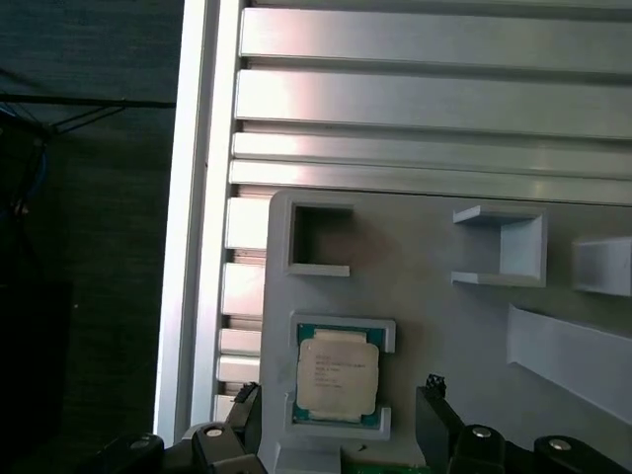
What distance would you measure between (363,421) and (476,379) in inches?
2.72

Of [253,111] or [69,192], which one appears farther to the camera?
[69,192]

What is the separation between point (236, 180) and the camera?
0.786 ft

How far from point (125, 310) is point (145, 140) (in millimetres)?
481

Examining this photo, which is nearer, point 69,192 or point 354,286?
point 354,286

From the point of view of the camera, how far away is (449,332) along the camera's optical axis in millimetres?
224

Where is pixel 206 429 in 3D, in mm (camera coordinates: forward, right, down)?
(108, -30, 52)

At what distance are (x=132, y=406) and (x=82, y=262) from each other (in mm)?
427

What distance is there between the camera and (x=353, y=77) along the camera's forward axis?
0.238 metres

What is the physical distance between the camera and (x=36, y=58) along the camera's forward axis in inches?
45.04

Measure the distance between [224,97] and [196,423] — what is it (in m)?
0.200

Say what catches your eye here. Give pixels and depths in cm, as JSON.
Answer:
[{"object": "cpu", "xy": [338, 373], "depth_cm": 21.0}]

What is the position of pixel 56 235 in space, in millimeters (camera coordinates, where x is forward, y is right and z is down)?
(1109, -738, -20)

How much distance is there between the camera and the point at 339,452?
22.0cm

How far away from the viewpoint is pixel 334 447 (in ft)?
0.731

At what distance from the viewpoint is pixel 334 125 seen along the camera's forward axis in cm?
23.9

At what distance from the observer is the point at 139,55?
112.0cm
